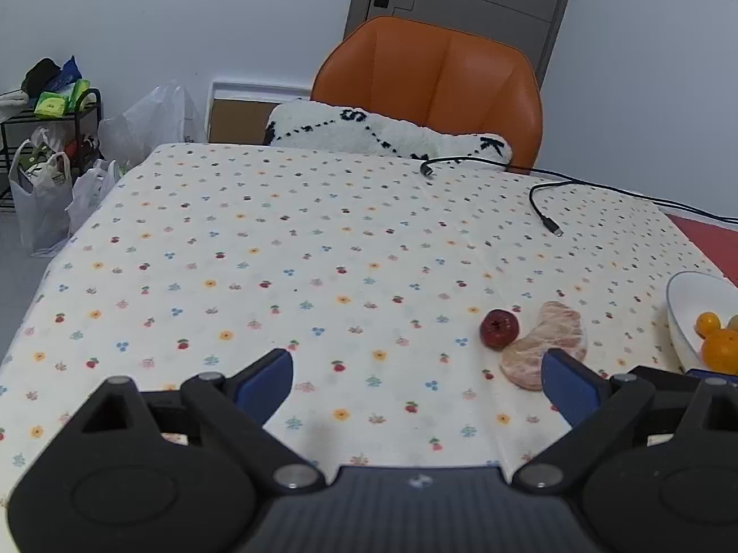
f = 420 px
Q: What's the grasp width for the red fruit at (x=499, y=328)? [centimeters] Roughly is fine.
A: 3 cm
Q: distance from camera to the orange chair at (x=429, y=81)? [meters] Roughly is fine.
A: 0.85 m
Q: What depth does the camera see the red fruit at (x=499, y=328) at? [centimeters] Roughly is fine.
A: 26 cm
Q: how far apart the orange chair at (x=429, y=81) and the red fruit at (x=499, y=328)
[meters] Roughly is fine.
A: 0.73 m
